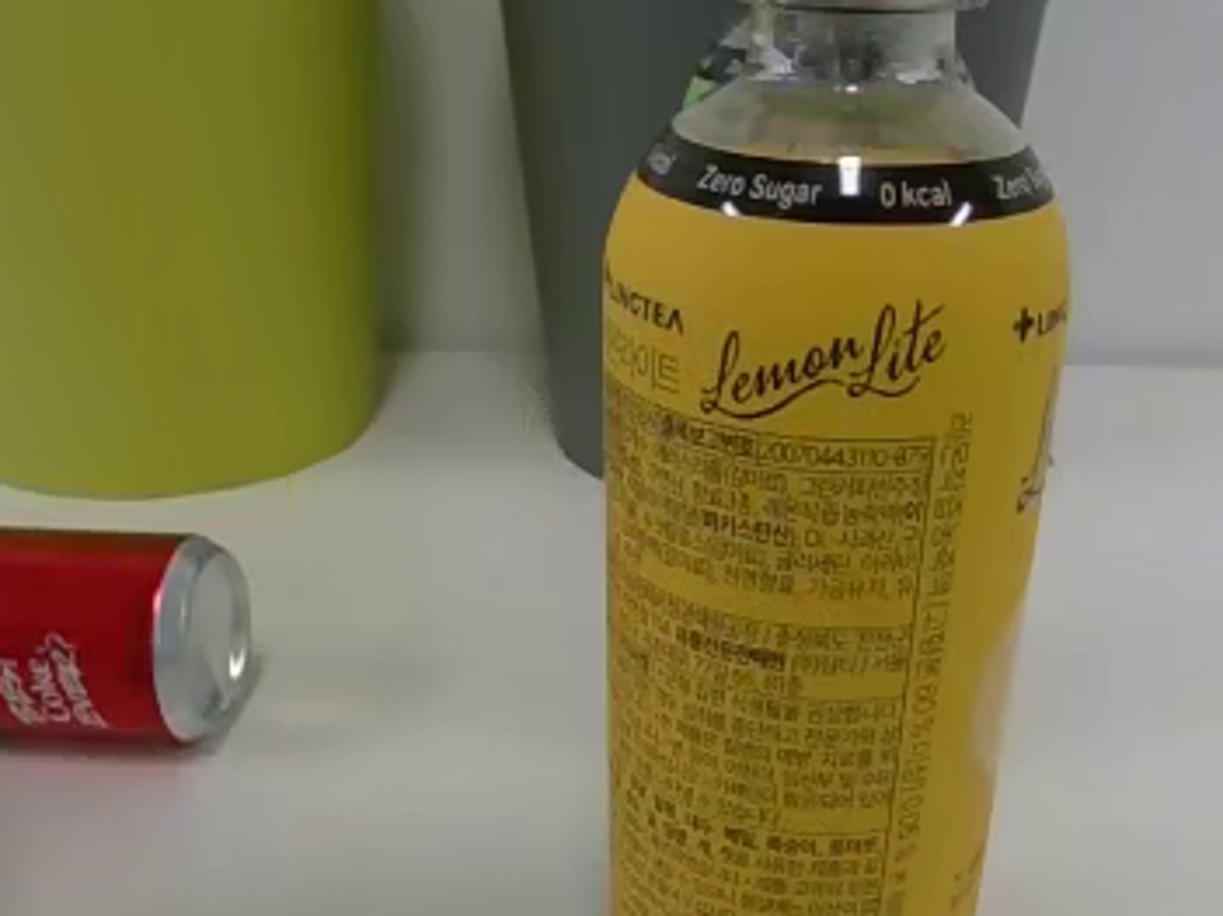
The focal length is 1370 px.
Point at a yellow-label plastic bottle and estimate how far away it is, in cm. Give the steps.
Location: (834, 576)
Edge pixels: (608, 478), (1043, 478)
Span in pixels = 1043 - 608 = 435 px
Actual span ≈ 5.9 cm
Depth = focal length * actual span / span in pixels = 1370 * 5.9 / 435 = 18.6 cm
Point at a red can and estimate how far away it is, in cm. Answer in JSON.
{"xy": [33, 639], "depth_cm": 32.7}
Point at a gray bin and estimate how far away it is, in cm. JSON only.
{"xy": [587, 53], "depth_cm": 41.9}
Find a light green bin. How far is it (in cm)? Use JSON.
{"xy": [123, 106], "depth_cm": 41.8}
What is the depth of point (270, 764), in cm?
35.0
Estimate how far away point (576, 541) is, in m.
0.467
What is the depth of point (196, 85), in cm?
42.5
